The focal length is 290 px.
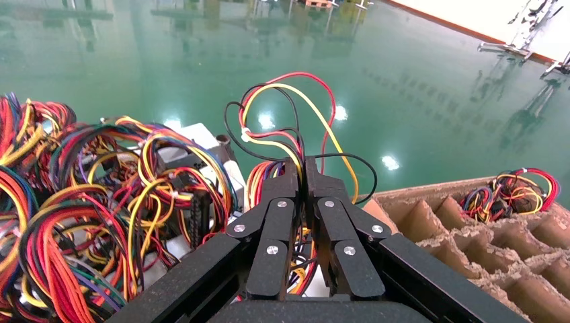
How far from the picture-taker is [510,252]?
0.47 meters

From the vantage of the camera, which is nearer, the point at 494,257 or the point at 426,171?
the point at 494,257

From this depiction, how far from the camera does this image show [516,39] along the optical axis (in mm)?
5661

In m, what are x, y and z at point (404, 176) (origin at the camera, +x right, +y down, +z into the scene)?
(0.929, 0.089, 2.261)

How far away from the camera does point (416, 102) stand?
3235 mm

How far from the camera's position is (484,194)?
0.53m

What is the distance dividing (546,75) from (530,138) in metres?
2.73

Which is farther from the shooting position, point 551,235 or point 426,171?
point 426,171

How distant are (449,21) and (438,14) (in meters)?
0.34

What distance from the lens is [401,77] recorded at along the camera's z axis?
12.164ft

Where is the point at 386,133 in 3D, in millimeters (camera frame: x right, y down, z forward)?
(924, -286, 2653)

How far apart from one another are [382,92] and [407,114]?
43.8 centimetres

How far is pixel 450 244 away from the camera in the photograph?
476mm

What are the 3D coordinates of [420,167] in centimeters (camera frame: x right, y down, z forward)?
(110.7, 2.3, 238.5)

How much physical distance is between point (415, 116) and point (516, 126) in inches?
49.35

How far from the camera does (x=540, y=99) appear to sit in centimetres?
395.1

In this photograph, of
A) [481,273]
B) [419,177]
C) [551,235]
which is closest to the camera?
[481,273]

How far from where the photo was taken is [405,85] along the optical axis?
11.599 feet

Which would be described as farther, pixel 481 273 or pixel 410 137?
pixel 410 137

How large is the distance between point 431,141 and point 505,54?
4273 millimetres

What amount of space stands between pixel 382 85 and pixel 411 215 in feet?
10.50

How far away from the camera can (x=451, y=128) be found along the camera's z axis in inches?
116.60

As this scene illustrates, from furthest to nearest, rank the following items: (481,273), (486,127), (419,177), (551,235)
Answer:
(486,127) → (419,177) → (551,235) → (481,273)
